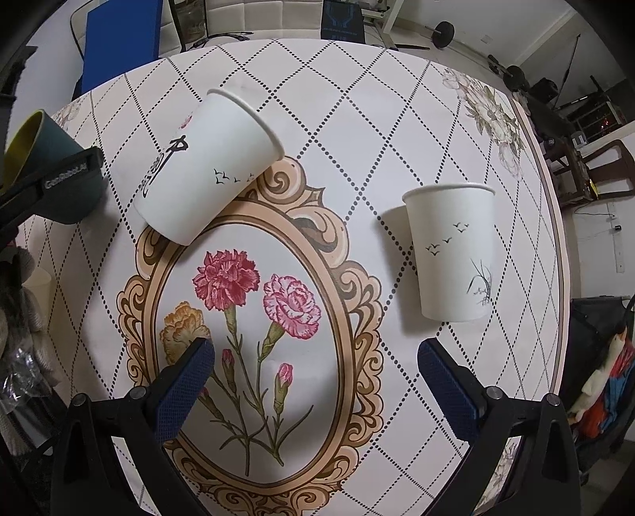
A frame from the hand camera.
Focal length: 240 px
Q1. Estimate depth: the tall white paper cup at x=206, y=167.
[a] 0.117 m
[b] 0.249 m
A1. [a]

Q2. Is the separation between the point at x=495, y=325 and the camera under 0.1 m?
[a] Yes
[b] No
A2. [b]

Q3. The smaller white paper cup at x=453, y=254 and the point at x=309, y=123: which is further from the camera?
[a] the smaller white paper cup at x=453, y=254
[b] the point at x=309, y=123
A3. [b]

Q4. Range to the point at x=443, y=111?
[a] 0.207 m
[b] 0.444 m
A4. [a]

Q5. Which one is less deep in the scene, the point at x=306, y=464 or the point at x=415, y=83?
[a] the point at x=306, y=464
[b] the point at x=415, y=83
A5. [a]

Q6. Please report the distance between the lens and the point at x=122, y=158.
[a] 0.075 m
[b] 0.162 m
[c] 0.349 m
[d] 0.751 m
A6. [b]

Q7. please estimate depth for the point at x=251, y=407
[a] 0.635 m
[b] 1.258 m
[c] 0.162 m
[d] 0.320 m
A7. [c]

